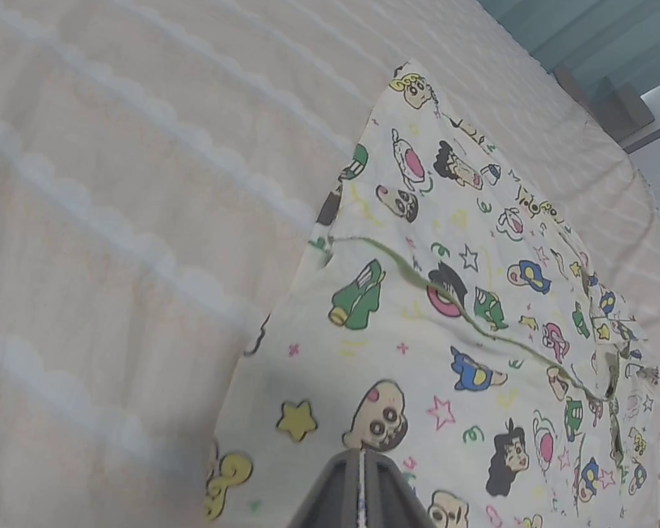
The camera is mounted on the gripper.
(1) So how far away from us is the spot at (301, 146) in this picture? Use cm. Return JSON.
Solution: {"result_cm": 23.2}
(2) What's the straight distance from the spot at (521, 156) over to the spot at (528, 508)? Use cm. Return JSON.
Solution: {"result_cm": 46.9}
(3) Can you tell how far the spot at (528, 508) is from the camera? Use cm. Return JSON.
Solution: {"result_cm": 20.2}
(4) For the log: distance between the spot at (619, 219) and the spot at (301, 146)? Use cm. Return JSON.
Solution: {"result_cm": 70.8}
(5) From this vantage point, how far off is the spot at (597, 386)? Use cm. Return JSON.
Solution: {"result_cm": 31.5}
